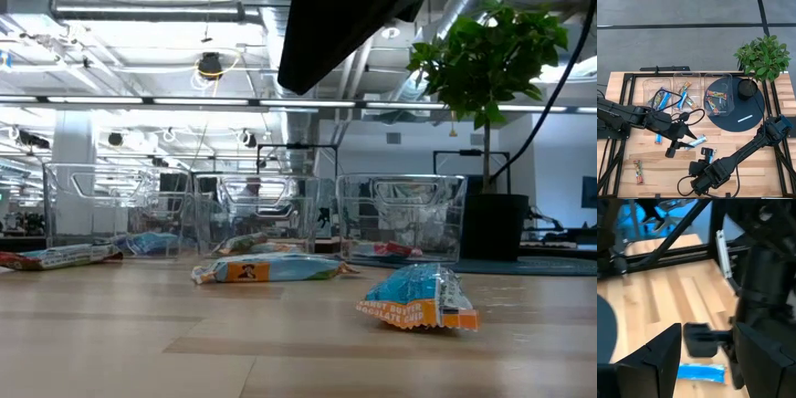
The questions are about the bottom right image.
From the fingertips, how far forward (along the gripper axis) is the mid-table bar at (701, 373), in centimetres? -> 20 cm
